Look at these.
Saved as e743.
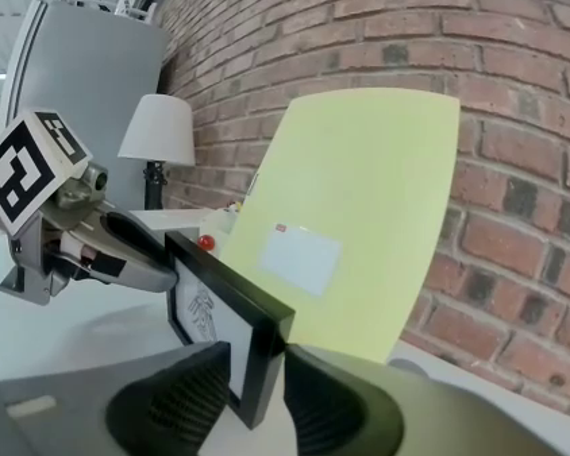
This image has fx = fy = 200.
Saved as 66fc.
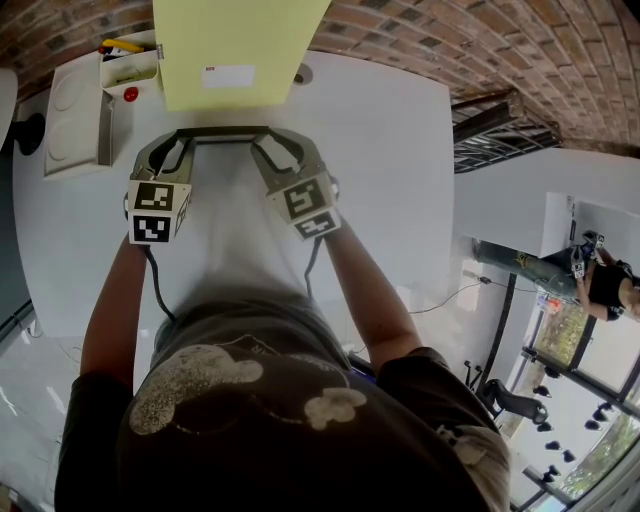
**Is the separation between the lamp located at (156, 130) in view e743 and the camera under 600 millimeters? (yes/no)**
Yes.

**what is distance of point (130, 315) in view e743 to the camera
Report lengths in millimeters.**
185 millimeters.

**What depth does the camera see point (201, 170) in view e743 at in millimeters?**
542 millimeters.

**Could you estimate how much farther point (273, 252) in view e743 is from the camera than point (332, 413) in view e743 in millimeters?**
174 millimeters.

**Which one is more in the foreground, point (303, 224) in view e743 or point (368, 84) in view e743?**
Point (303, 224) in view e743.

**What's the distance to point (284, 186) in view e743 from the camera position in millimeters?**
253 millimeters.

